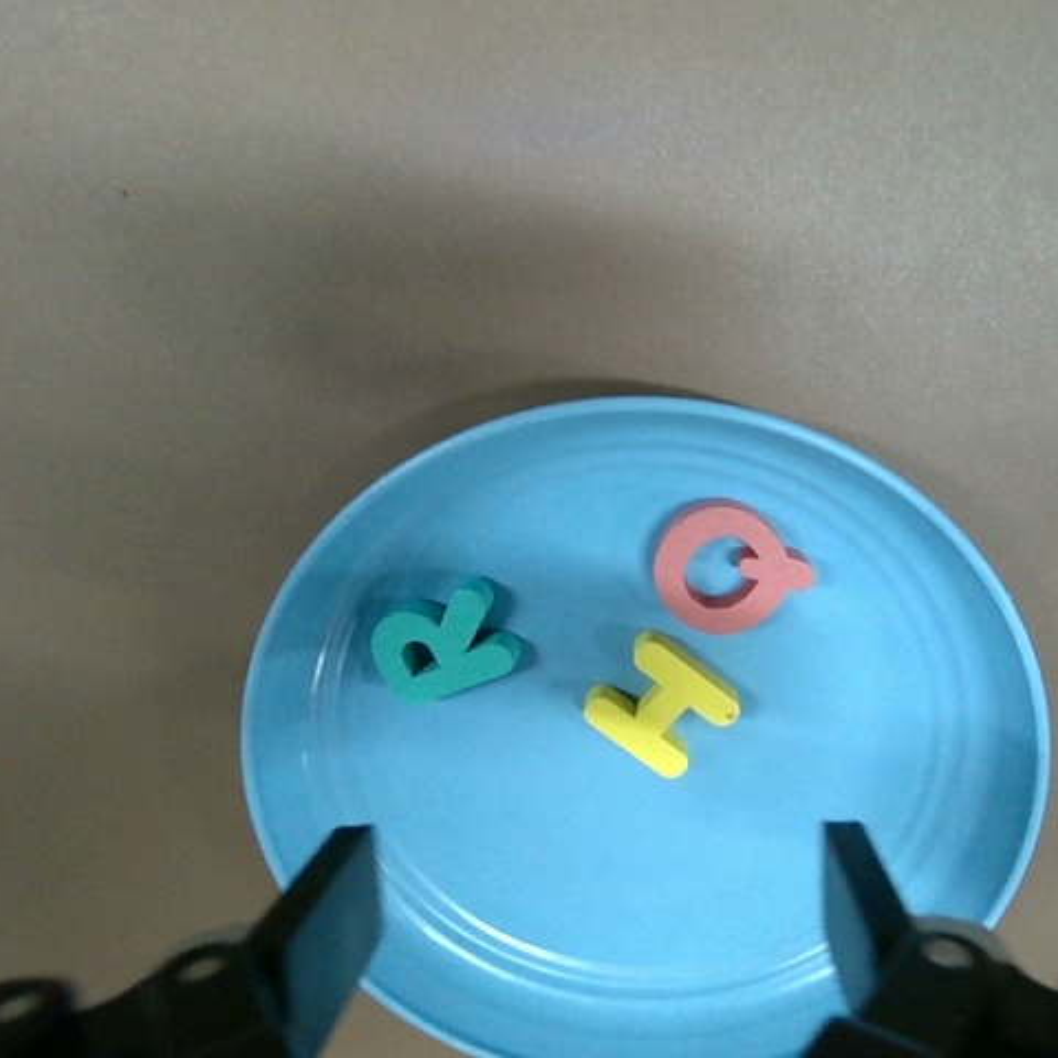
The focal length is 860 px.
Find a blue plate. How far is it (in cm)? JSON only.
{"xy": [587, 904], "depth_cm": 24.1}
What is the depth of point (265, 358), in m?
0.200
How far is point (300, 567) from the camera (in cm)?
18.9
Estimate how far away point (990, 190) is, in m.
0.185
